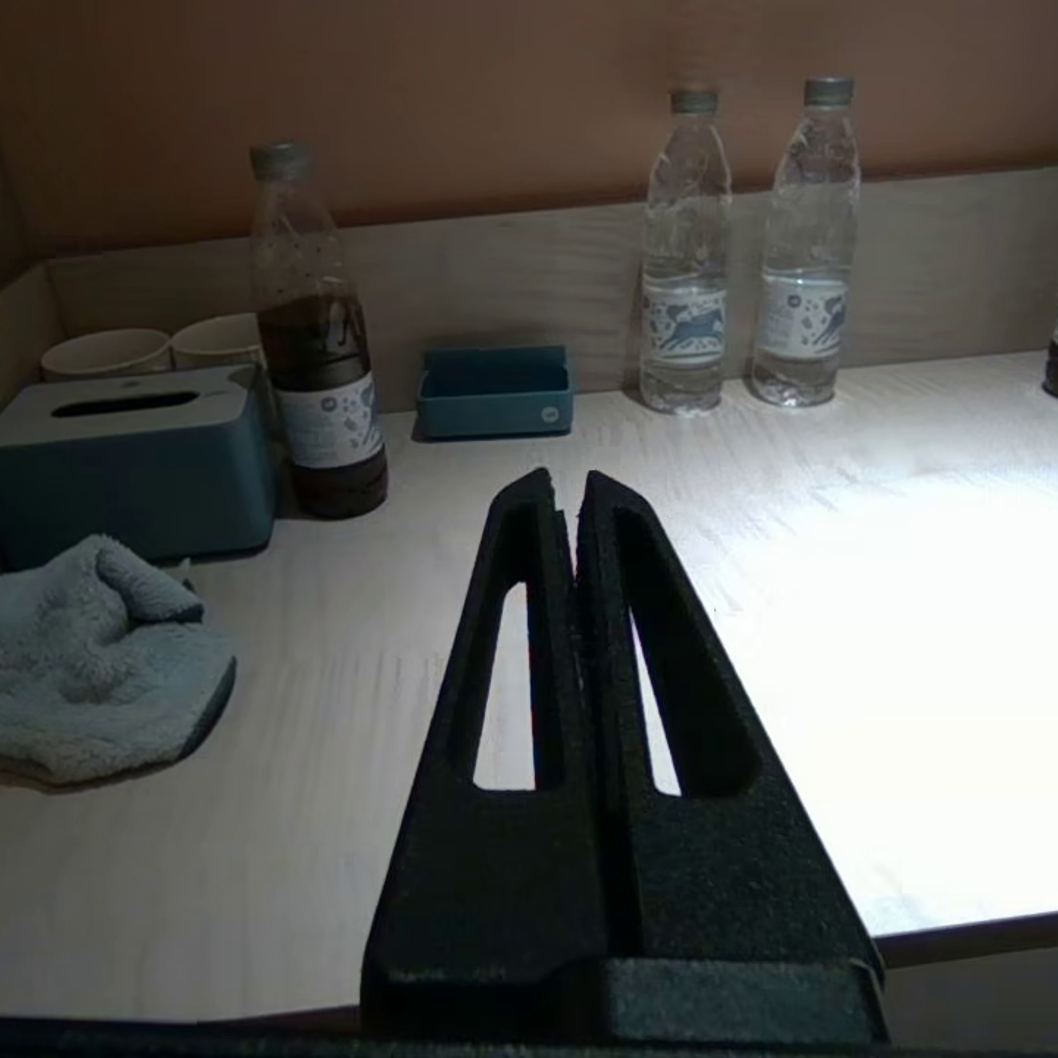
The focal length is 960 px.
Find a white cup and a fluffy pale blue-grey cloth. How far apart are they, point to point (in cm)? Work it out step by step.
White cup: pixel (130, 350), depth ≈ 67.9 cm
Fluffy pale blue-grey cloth: pixel (71, 659), depth ≈ 45.1 cm
Gap in the image plane ≈ 20.0 cm
Depth gap = 67.9 − 45.1 = 22.8 cm
Distance = √(gap in the image plane² + depth gap²) = √(20.0² + 22.8²) = 30.3 cm
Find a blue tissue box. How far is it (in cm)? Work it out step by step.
Position in the image: (495, 391)
Edges: (418, 395), (571, 389)
Apparent span = √((571 − 418)² + (395 − 389)²) = 153 px
True span ≈ 11.8 cm
Depth = focal length × true span / apparent span = 960 × 11.8 / 153 = 74.0 cm
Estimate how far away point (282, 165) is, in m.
0.52
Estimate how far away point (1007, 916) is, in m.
0.34
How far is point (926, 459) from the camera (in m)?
0.65
